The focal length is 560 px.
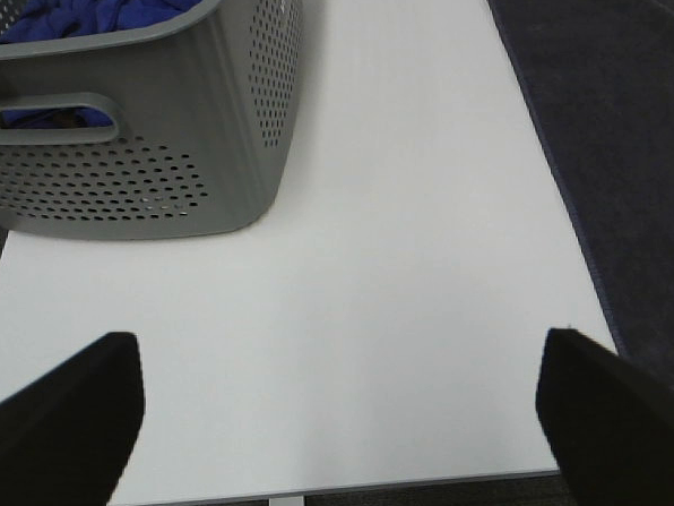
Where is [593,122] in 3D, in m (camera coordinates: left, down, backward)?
(-0.211, -0.107, -0.458)

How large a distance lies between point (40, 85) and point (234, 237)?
0.177m

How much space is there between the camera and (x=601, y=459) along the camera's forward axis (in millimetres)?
100

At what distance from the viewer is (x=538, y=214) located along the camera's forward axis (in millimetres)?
417

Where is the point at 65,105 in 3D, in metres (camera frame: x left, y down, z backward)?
(0.143, -0.078, -0.293)

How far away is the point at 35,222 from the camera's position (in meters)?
0.420

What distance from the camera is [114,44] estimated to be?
26.0cm

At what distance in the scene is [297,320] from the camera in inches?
15.21

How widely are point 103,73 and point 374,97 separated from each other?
26.9 cm

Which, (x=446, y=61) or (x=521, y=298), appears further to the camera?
(x=446, y=61)

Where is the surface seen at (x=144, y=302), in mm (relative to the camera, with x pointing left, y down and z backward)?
(138, 35, -404)

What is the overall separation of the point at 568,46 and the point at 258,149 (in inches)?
12.56

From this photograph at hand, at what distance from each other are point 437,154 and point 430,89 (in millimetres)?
78

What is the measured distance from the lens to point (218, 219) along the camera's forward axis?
40.9 cm

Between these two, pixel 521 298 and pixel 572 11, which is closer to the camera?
pixel 521 298

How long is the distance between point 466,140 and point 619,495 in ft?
1.295

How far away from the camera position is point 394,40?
53.7 cm

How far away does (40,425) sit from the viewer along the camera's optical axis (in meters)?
0.084

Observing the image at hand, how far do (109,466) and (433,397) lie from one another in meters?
0.269

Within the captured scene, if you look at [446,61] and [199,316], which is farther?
[446,61]

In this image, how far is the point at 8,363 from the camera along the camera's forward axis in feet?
1.273
